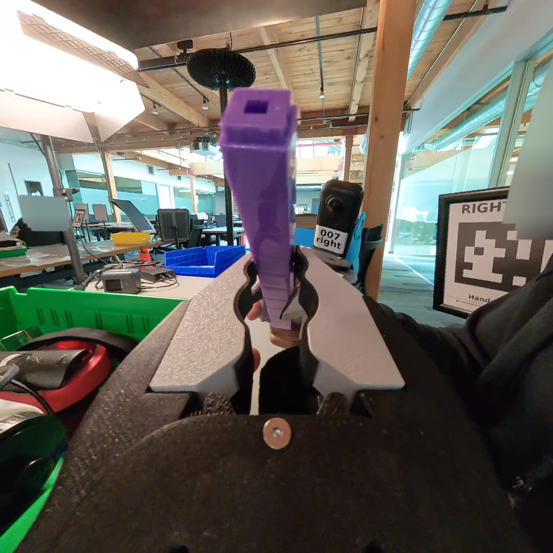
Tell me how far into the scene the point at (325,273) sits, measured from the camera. around 0.11 m
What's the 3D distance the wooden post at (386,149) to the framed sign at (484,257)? around 1.26 m
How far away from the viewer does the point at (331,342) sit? around 0.07 m
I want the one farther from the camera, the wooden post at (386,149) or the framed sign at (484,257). the wooden post
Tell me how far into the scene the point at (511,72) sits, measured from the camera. around 2.18 m
